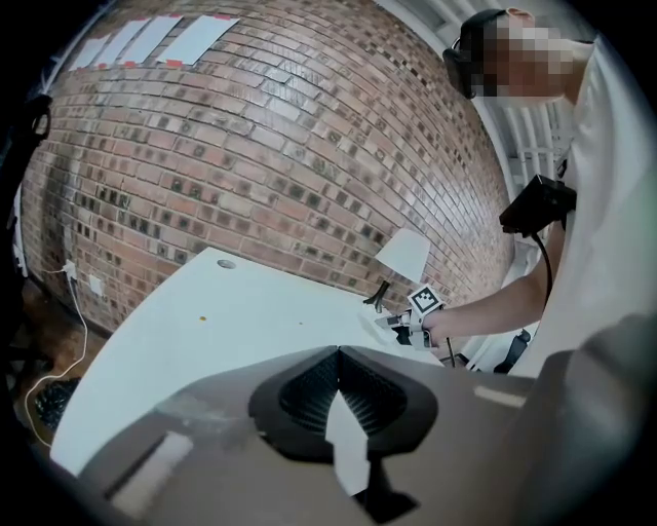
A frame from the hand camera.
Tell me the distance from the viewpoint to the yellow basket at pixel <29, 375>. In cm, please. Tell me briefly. There isn't a yellow basket in this view.
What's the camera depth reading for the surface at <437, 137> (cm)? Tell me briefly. 59.2 cm or so.
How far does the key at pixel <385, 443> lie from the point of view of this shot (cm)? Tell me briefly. I don't see any key in this image.
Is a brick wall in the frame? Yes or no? yes
